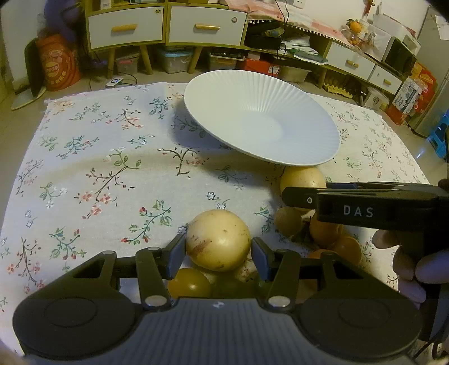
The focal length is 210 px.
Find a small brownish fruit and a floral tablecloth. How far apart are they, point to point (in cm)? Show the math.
Small brownish fruit: pixel (287, 220), depth: about 18.7 cm
Floral tablecloth: pixel (84, 157), depth: about 19.7 cm
Offset in the image plane: about 22.4 cm
Depth offset = 19.7 - 18.7 = 1.0 cm
Distance = sqrt(offset in the image plane^2 + depth offset^2) = sqrt(22.4^2 + 1.0^2) = 22.4 cm
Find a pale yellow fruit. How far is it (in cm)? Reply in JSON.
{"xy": [218, 241], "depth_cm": 14.4}
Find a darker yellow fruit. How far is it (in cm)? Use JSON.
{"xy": [189, 283], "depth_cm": 13.4}
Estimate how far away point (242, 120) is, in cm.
27.8
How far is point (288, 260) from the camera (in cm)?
9.0
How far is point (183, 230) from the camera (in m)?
0.181
